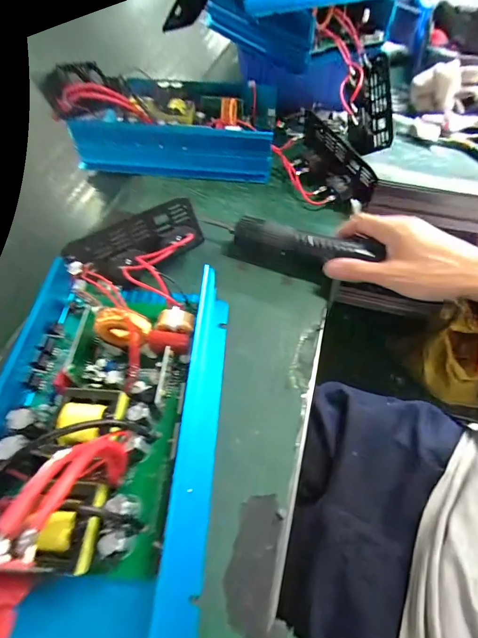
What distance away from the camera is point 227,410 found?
0.278m

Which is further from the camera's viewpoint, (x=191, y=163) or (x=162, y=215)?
(x=191, y=163)

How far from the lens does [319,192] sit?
40.2 centimetres

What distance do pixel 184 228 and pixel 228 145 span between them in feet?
0.451

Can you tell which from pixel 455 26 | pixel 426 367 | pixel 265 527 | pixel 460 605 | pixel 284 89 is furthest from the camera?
pixel 426 367

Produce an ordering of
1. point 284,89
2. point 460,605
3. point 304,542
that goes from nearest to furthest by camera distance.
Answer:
point 460,605
point 304,542
point 284,89

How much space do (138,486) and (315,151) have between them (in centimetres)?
40.7

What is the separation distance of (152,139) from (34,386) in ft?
1.055

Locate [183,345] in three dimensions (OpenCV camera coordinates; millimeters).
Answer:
(-45, 21, 269)

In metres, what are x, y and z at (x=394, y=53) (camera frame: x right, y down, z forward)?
(0.262, -0.446, 0.558)

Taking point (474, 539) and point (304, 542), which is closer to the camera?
point (474, 539)

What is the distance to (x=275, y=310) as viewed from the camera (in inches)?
13.28

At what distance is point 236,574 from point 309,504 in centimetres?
14.8

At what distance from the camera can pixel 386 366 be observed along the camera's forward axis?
41.35 inches

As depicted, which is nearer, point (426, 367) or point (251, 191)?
point (251, 191)

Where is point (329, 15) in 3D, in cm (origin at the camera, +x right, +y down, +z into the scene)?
(10.6, -35.5, 38.7)

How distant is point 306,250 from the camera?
0.339 m

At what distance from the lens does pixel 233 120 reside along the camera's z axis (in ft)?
1.381

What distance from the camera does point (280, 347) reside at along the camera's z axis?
31.4 centimetres

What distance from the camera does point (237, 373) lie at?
297mm

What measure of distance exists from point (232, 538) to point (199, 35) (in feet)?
2.151

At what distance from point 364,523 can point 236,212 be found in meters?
0.367

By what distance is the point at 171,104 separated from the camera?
0.431m
